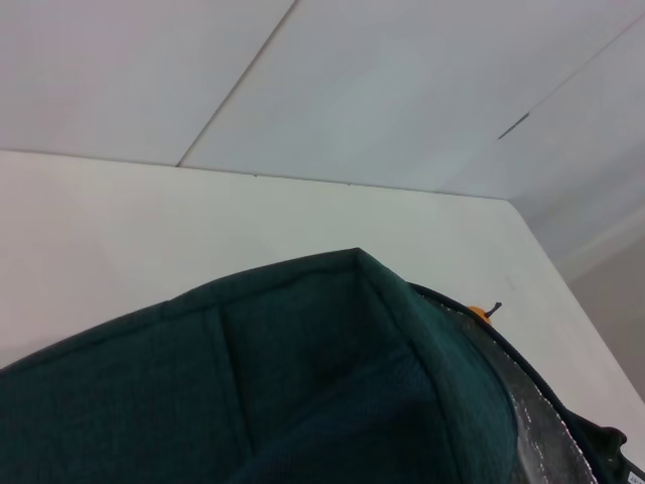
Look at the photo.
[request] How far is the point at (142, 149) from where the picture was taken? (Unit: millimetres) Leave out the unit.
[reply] 471
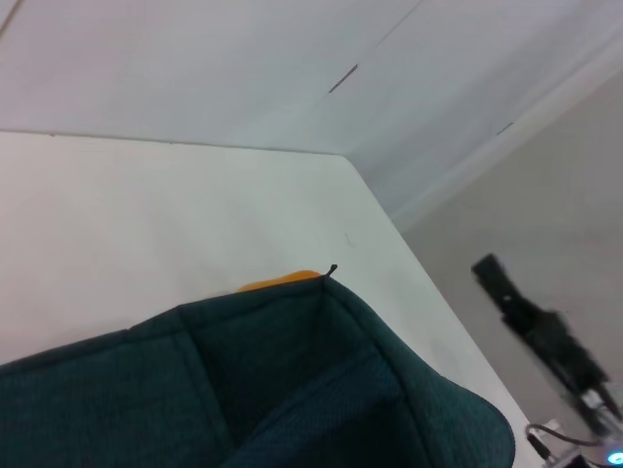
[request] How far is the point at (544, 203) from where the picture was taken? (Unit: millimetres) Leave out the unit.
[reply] 1477
